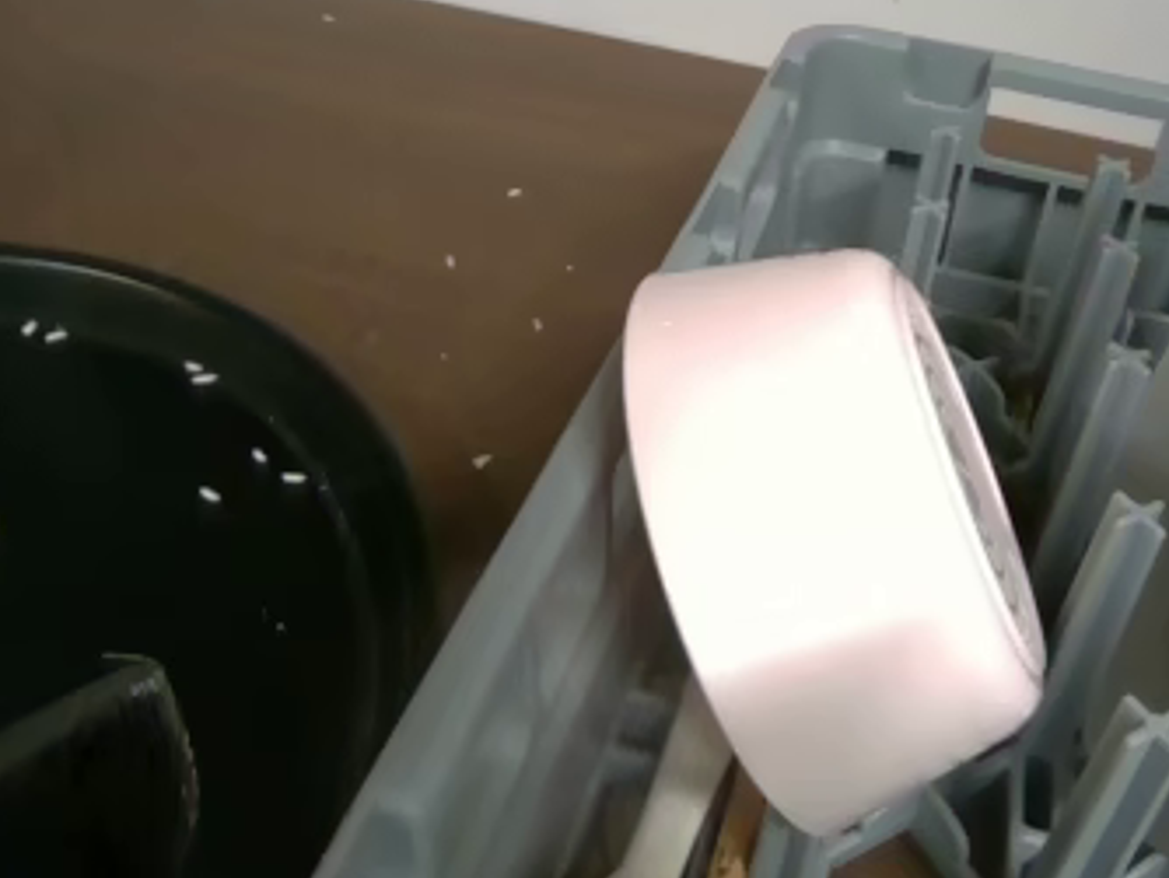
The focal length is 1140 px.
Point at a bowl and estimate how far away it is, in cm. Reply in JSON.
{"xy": [824, 529], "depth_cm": 19.3}
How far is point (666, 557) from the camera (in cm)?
18.8
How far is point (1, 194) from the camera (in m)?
0.448
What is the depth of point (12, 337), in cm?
36.9
